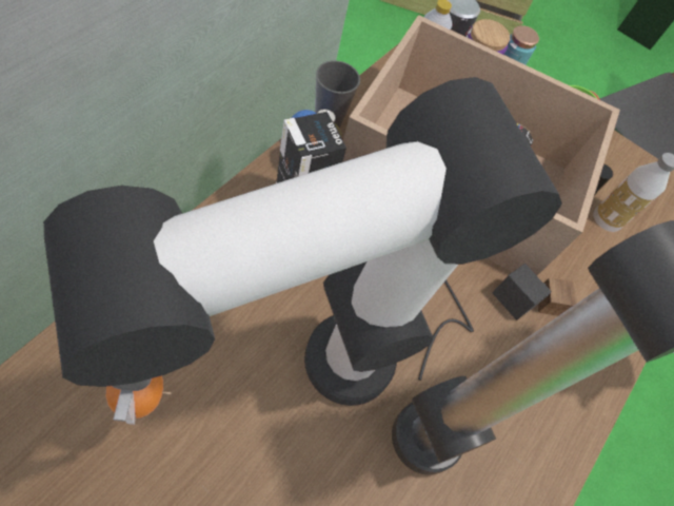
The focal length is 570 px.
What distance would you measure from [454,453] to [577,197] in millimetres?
494

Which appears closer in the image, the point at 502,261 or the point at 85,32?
the point at 85,32

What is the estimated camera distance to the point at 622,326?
46.4 centimetres

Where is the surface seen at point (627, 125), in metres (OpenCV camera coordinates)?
(0.943, -0.413, 1.865)

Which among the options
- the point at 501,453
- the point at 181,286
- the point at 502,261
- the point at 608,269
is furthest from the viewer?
the point at 502,261

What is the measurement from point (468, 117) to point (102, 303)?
0.296 m

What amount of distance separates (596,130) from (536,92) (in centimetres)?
13.2

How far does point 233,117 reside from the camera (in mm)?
1397

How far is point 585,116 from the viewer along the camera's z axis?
1051 mm

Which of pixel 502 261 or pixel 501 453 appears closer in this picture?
pixel 501 453

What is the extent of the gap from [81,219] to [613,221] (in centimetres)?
97.5

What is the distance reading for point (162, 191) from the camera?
135.0cm

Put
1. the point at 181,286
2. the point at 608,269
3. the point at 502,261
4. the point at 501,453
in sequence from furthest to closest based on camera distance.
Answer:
the point at 502,261
the point at 501,453
the point at 608,269
the point at 181,286

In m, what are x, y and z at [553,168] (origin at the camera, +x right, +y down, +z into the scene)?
(0.436, -0.171, 1.157)

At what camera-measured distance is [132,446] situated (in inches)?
30.64

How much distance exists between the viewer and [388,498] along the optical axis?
0.801 metres

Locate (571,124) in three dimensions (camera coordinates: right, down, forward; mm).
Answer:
(440, -240, 1077)

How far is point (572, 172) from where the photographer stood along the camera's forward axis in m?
1.081

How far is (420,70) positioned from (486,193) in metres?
0.790

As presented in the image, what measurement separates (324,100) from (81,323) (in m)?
0.753

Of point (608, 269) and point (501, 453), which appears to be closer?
point (608, 269)

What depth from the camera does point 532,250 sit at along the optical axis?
0.954 m

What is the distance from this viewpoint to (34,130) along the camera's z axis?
0.911 meters
